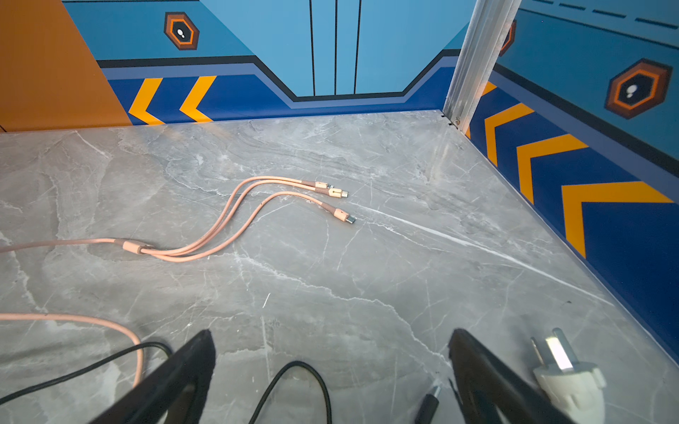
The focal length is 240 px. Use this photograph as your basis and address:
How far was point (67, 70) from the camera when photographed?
0.356 m

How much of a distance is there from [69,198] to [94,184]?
0.026 meters

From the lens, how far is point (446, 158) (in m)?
0.325

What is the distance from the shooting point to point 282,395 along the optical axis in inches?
5.95

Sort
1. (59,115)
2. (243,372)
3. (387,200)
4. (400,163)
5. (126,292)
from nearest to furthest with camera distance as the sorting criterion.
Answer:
(243,372) → (126,292) → (387,200) → (400,163) → (59,115)

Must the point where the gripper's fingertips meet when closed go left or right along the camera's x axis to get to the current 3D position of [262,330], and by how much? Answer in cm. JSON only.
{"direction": "left", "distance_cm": 5.2}

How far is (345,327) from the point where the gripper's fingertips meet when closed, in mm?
91

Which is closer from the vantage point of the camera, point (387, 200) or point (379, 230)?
point (379, 230)

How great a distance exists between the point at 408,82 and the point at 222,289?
1.399ft

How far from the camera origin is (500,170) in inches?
15.13

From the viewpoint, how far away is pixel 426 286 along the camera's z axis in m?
0.201

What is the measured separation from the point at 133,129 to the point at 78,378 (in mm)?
339

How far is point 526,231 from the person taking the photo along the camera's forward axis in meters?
0.242

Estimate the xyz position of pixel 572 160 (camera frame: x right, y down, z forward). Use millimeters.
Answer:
(284, -51, 281)

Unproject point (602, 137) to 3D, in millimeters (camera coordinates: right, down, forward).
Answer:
(285, -68, 251)

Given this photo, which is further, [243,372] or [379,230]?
[379,230]

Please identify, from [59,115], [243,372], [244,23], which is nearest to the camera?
[243,372]

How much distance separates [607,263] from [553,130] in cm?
15.4

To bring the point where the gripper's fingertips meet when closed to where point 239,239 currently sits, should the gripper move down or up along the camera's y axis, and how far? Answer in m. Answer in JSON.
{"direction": "up", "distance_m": 0.021}

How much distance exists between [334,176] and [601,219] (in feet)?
0.967

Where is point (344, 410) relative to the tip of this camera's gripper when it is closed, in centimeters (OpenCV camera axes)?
(0.7, 6.6, 5.1)

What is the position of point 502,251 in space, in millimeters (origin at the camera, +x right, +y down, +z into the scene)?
(161, 40, 225)

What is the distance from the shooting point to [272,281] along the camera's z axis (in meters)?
0.203

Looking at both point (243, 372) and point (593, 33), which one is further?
point (593, 33)

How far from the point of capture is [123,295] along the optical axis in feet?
0.634

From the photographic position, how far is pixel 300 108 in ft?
1.430

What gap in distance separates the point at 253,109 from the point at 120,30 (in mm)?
194
